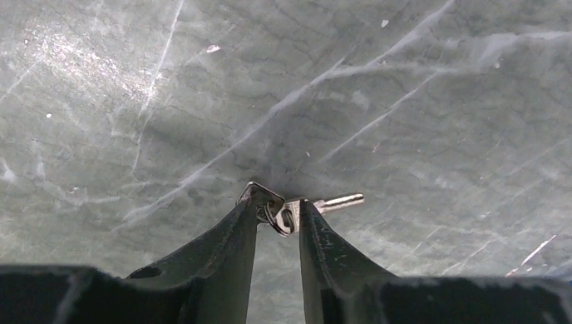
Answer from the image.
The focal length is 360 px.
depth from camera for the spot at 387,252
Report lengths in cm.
18.3 cm

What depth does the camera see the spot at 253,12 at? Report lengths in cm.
12.2 cm

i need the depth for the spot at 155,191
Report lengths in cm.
14.9 cm

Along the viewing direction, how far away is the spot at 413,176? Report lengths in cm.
16.3 cm

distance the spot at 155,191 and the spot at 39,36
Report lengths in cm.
6.7 cm

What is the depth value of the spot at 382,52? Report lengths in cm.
13.4 cm

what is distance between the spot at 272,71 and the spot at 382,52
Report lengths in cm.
4.2 cm

